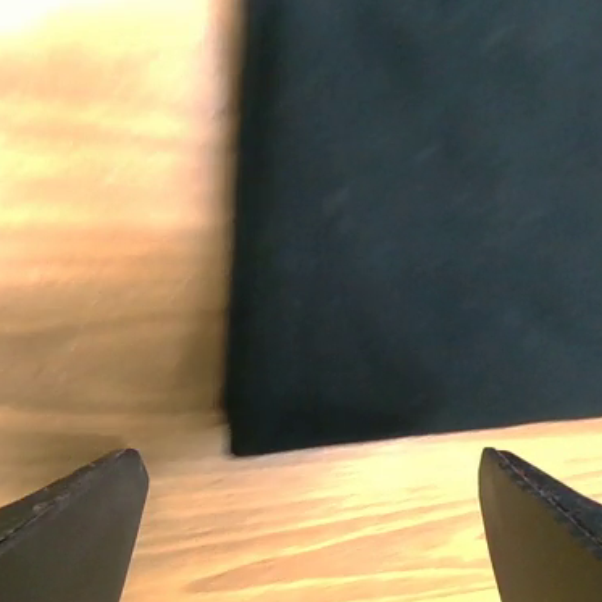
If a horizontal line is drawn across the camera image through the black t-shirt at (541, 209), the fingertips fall below it.
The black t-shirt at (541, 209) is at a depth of 16 cm.
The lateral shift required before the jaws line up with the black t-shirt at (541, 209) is 6 cm to the right.
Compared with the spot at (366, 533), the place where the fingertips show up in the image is higher.
